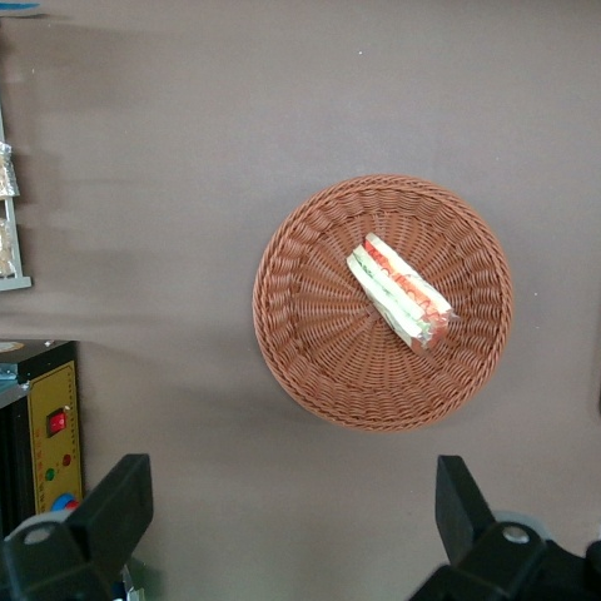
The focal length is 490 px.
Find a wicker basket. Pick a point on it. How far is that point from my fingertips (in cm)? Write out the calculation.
Where the fingertips would meet: at (298, 462), depth ~ 16.3 cm
Wicker basket: at (306, 326), depth ~ 59.4 cm
Ahead = object depth - fingertip depth = 59.4 - 16.3 = 43.1 cm
Right of the fingertips ~ -2.2 cm
Down from the fingertips ~ -2.9 cm
Straight-line distance = sqrt(ahead**2 + right**2 + down**2) = sqrt(43.1**2 + (-2.2)**2 + (-2.9)**2) = 43.3 cm
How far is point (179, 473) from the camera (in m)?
0.63
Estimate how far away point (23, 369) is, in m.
0.50
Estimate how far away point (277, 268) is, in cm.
55.2
